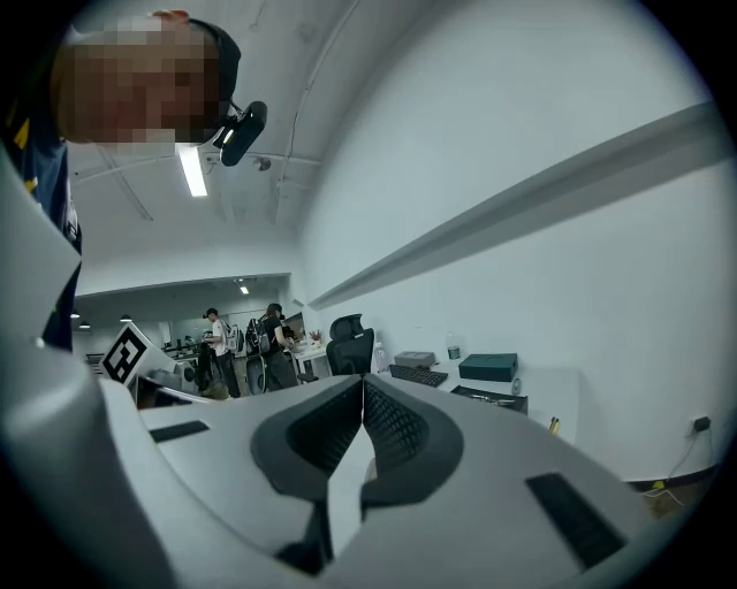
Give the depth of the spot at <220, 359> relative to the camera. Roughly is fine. 2.54 meters or so.
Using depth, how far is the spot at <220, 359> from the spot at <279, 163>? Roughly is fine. Just about 3.40 meters.
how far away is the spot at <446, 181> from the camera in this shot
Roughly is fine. The camera is 0.68 meters from the spot at <446, 181>.
